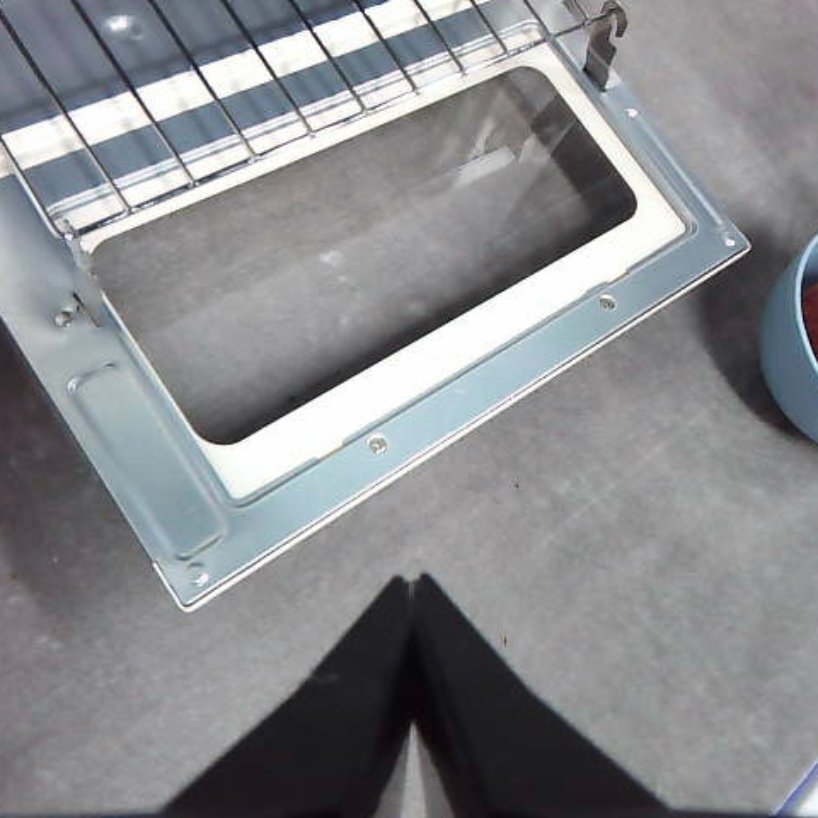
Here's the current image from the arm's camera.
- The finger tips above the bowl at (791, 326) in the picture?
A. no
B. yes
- A.
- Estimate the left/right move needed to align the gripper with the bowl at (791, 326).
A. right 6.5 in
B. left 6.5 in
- A.
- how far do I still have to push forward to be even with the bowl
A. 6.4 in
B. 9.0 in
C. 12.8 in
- B.
